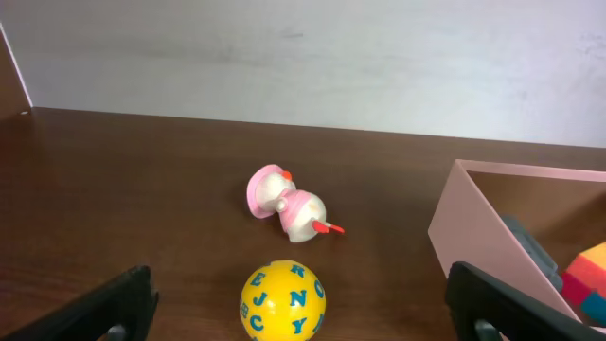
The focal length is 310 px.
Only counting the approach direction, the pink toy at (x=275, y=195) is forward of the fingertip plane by 23.1 cm.
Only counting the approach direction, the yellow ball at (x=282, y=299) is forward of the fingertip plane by 8.8 cm.
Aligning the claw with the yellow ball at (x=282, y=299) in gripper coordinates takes 1.5 cm left and 11.0 cm down.
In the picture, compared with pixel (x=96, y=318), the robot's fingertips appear higher.
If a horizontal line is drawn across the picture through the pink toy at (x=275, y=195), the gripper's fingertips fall below it.
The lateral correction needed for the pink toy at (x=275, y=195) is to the left.
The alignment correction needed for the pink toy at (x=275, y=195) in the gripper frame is 3.3 cm left and 10.6 cm down.
